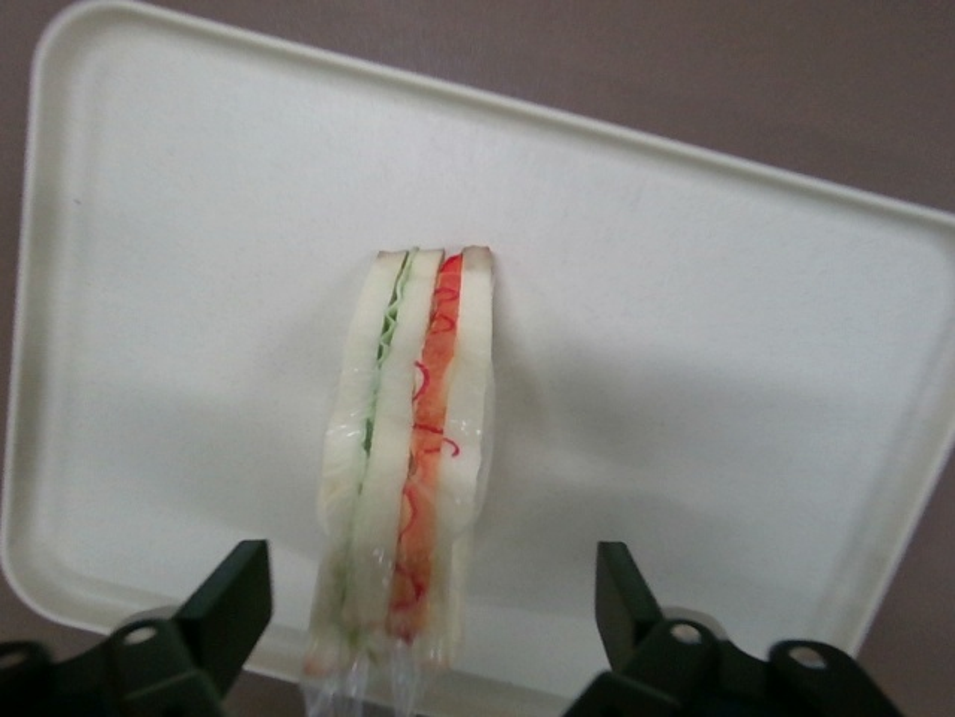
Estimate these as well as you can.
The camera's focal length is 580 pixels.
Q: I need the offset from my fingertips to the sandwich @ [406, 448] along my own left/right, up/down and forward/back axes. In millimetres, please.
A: The three-part move needed to put the fingertips on the sandwich @ [406, 448] is 10 mm left, 27 mm up and 10 mm forward.
